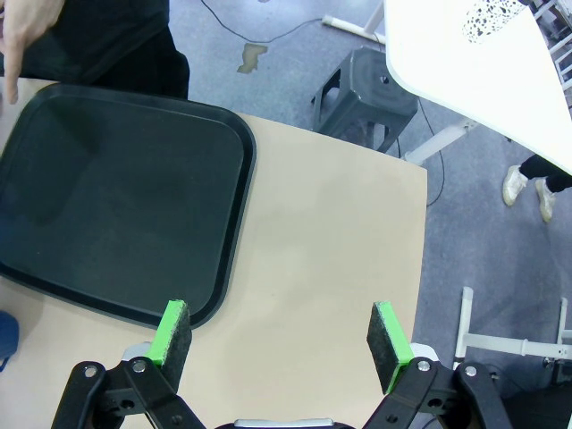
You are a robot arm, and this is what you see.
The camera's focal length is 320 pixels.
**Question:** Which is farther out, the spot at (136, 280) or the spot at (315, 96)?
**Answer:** the spot at (315, 96)

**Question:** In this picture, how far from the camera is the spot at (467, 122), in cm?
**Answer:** 65.5 centimeters

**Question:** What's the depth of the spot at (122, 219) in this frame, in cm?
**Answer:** 33.8 centimeters

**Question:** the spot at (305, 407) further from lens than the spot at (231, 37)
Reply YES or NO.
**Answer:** NO

